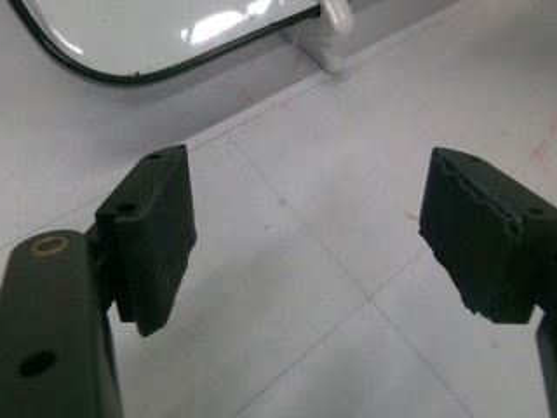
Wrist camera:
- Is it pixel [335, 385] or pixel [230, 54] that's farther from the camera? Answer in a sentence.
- It would be pixel [230, 54].
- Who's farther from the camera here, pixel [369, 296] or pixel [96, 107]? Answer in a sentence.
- Pixel [96, 107] is the farther one.
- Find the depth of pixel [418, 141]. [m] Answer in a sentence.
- The depth is 0.175 metres.
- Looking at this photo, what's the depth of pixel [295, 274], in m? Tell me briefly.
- Around 0.137 metres.
